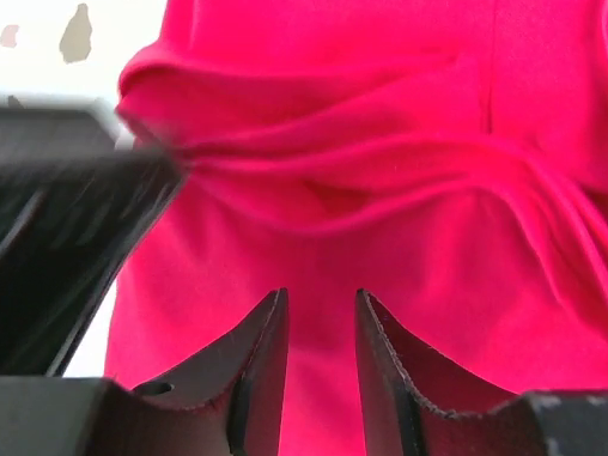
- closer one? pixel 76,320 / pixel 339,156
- Pixel 76,320
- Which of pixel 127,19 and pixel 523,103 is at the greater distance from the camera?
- Pixel 127,19
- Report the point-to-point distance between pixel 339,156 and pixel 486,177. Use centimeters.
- 4cm
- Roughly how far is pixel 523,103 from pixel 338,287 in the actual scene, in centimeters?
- 8cm
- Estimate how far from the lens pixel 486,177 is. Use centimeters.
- 14cm
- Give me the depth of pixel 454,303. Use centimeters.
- 15cm
